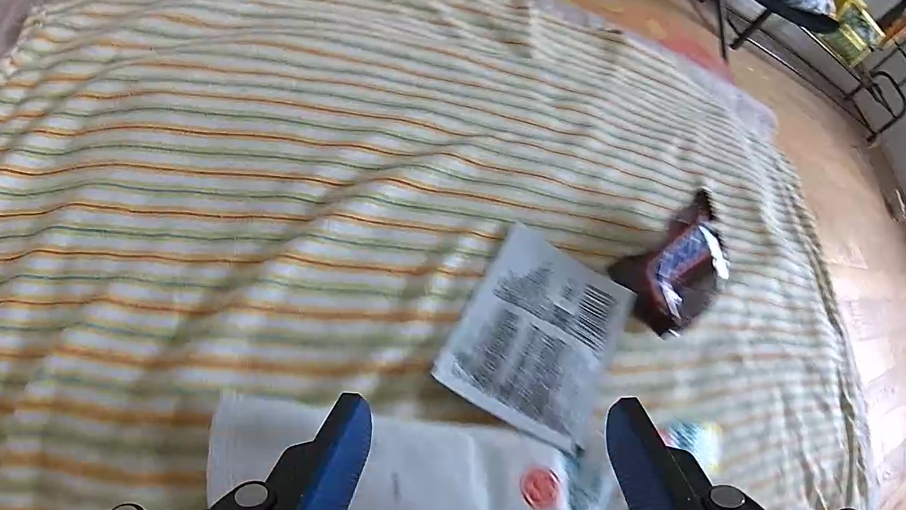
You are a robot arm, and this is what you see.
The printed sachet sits 6.7 inches from the camera.
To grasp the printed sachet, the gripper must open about 2.3 inches.
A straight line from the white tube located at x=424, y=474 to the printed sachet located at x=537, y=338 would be 2.6 inches long.
